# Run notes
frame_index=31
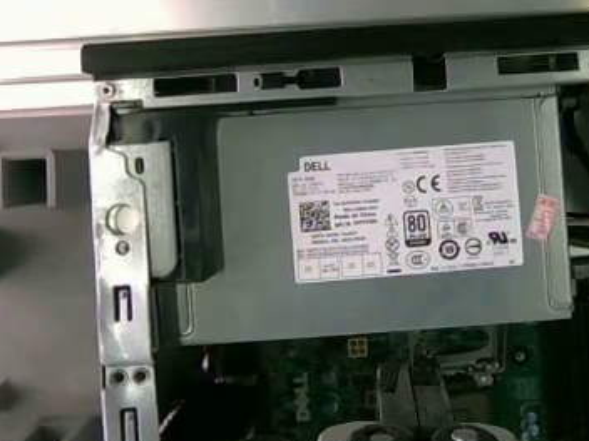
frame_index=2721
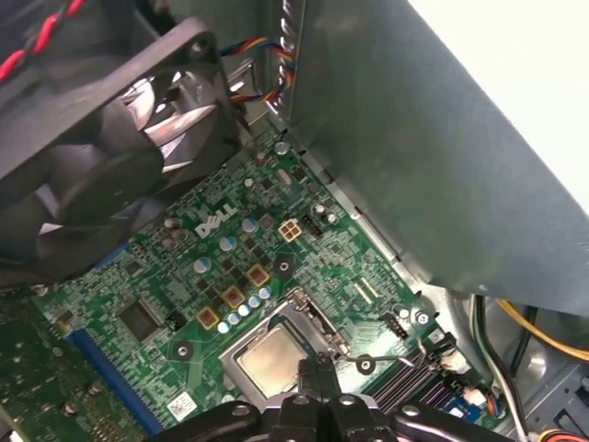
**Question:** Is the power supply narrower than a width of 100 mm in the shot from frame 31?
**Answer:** Yes

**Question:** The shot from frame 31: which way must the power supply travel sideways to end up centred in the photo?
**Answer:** Left

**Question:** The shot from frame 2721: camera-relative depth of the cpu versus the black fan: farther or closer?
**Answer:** Farther

